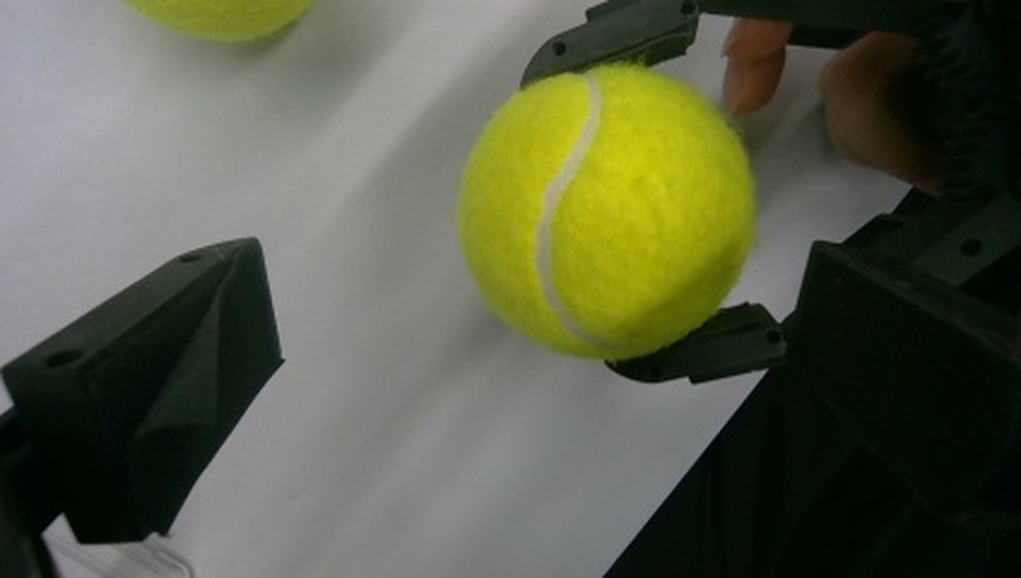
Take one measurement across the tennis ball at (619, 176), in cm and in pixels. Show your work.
True span ≈ 5.9 cm
Edges: (550, 344), (662, 75)
Span in the image = √((662 − 550)² + (344 − 75)²) = 291 px
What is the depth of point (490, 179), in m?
0.11
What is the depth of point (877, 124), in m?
0.15
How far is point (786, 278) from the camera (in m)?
0.20
